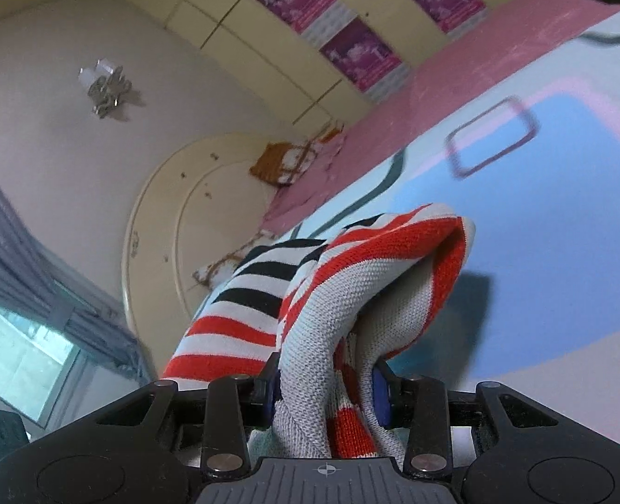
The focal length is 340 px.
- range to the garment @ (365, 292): 4.4 inches
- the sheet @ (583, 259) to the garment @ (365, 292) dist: 6.2 inches
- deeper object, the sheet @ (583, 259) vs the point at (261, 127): the point at (261, 127)
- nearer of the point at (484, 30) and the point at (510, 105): the point at (510, 105)
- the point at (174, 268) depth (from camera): 50.7 inches
